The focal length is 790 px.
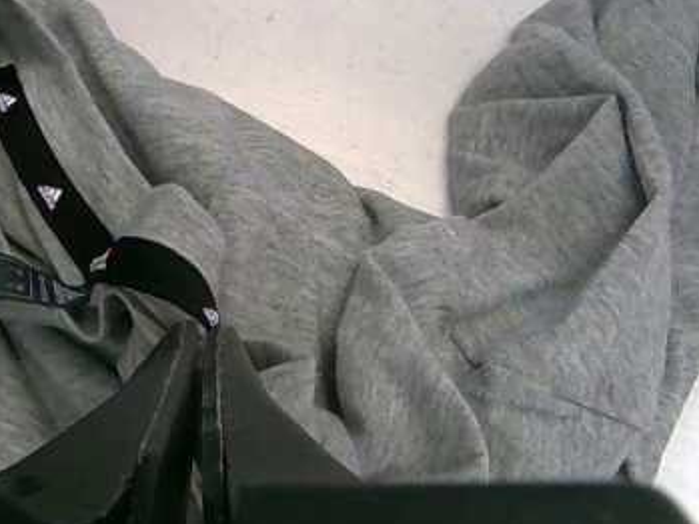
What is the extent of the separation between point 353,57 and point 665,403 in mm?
151

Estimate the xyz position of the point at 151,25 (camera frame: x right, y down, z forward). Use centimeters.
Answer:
(-7.2, -8.7, 27.8)

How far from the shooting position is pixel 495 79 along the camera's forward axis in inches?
10.55

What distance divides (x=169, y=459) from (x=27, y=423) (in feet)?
0.394

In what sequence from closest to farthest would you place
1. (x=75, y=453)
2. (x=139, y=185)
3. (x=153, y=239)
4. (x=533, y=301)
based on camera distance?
(x=75, y=453) < (x=153, y=239) < (x=139, y=185) < (x=533, y=301)

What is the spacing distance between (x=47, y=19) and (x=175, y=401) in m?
0.166

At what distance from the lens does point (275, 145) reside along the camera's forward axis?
237mm

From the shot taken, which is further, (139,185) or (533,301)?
(533,301)

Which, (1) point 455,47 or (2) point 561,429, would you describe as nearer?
(2) point 561,429

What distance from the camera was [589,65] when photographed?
0.254 metres

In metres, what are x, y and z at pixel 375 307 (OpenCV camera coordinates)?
(0.006, 0.012, 0.206)

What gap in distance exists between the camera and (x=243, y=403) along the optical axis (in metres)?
0.102

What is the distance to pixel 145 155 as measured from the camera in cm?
20.8

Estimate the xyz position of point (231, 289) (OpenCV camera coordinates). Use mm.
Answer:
(-29, 7, 192)

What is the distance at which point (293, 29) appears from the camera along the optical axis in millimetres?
285

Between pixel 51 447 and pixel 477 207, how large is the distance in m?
0.188

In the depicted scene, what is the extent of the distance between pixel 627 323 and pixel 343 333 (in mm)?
75

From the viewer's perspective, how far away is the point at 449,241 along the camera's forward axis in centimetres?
21.7

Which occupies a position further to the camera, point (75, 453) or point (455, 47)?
point (455, 47)

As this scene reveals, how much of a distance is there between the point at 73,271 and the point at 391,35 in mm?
156

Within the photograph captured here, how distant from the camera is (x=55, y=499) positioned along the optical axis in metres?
0.067

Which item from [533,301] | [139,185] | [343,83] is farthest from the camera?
[343,83]

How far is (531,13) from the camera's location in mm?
302
